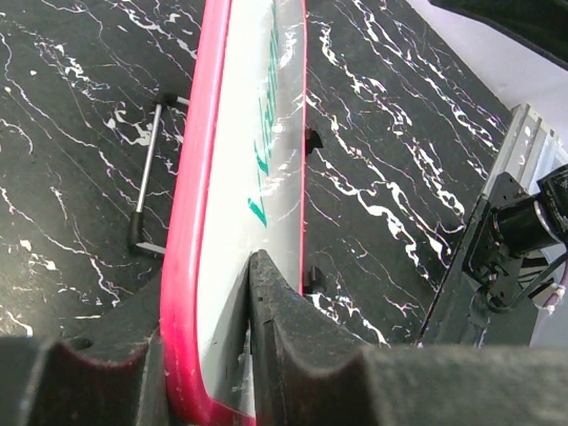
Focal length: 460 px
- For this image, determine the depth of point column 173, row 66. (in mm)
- About 416 millimetres.
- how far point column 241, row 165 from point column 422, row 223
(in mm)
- Around 439 millimetres.
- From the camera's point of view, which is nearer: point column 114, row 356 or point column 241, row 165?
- Point column 114, row 356 is the nearer one.
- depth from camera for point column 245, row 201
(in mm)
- Maybe 131 millimetres.
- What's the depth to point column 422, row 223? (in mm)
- Looks like 531 millimetres.
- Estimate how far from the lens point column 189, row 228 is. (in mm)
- I'd say 86 millimetres.
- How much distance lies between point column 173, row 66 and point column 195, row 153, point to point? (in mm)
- Roughly 359 millimetres.
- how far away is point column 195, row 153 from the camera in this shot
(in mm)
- Around 91 millimetres.
